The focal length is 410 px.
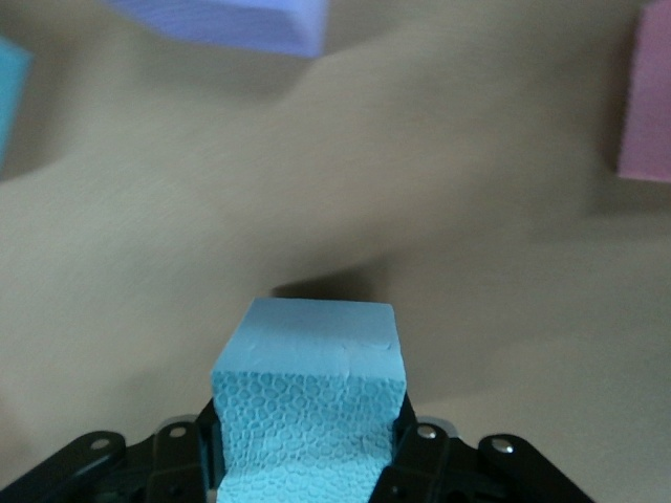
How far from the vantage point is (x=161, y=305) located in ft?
0.629

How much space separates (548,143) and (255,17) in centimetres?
11.8

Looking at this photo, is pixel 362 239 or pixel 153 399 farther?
pixel 153 399

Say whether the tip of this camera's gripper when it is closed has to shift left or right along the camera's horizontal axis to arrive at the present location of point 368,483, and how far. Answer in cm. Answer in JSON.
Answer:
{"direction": "right", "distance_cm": 2.0}

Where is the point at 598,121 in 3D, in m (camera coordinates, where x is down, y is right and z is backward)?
(-0.052, 0.101, -0.156)

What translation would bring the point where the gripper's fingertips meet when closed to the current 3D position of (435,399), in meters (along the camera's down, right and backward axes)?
(0.006, 0.057, -0.029)

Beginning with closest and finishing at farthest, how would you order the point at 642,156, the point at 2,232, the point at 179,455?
the point at 179,455, the point at 642,156, the point at 2,232

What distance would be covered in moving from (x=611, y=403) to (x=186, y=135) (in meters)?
0.226

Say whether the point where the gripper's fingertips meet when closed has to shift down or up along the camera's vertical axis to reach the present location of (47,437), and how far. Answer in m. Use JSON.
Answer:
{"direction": "down", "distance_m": 0.036}

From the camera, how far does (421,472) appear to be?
0.299ft

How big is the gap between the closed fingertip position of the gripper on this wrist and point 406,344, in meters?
0.052

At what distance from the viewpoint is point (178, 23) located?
0.445 feet

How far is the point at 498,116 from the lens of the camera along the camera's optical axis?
0.159m

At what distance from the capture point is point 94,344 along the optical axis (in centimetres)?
20.1

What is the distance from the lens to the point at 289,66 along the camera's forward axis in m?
0.159

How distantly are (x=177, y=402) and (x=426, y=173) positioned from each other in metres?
0.166

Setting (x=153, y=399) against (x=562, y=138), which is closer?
(x=562, y=138)

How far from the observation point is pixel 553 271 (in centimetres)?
17.3

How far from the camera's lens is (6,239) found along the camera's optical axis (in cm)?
18.9

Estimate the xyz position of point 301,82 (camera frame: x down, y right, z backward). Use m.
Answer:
(-0.069, -0.015, -0.160)

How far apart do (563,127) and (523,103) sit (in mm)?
19

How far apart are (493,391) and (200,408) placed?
0.145m

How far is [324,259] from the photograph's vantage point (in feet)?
0.588

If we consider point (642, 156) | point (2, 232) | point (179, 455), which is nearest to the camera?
point (179, 455)

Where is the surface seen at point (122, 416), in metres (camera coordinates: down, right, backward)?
(0.084, -0.114, -0.211)

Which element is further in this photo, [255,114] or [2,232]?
[2,232]
